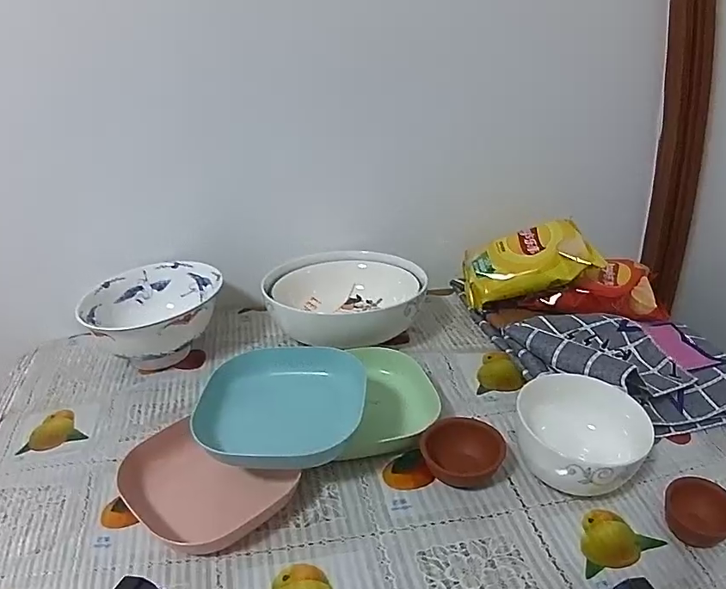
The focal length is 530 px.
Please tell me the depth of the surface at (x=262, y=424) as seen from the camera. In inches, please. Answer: Approx. 17.3 in.
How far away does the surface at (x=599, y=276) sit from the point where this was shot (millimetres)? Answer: Approx. 677 mm.
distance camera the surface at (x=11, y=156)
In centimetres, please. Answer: Approx. 58.4 cm.
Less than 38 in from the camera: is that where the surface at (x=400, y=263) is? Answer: Yes.
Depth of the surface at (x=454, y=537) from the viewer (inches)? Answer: Approx. 14.3 in.
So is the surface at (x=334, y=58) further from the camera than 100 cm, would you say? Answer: No.
